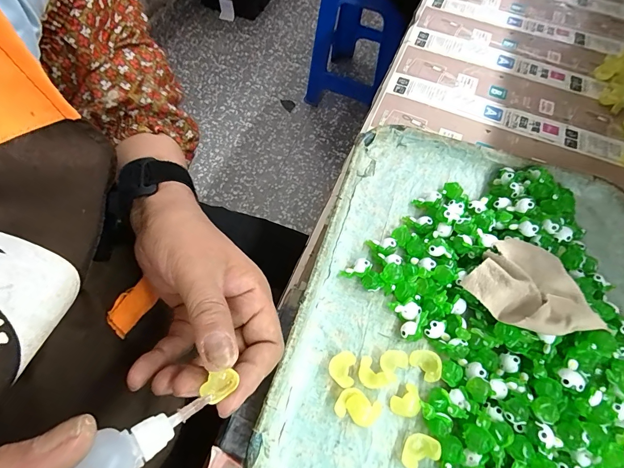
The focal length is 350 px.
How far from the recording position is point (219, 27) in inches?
69.24

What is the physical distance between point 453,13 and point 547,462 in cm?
55.5

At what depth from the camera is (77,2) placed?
255 millimetres

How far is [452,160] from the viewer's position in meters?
0.362

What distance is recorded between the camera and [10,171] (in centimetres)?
17.4

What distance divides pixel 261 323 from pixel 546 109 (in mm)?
412

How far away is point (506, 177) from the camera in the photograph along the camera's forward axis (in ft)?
1.097

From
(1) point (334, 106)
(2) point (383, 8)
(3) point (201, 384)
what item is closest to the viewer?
(3) point (201, 384)

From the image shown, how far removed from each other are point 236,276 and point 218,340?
0.046 m

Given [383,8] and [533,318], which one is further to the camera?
[383,8]

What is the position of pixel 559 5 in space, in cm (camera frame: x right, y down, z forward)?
(36.8, -34.0, 53.8)

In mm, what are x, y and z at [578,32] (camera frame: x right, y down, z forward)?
(369, -279, 501)

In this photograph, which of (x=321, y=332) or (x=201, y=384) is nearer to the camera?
(x=201, y=384)

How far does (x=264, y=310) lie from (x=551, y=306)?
197 mm

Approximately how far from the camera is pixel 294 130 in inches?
55.21

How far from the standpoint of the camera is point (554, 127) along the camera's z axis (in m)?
0.405

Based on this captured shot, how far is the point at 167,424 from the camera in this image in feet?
0.555

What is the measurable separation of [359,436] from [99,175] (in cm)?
23.7

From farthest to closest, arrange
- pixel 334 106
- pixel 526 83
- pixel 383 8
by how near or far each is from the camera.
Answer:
pixel 334 106, pixel 383 8, pixel 526 83

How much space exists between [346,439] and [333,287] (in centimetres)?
10.7

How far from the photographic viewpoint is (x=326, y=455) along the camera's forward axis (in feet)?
0.766

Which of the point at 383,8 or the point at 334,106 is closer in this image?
the point at 383,8

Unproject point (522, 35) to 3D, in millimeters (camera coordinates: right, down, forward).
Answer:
(289, -273, 495)
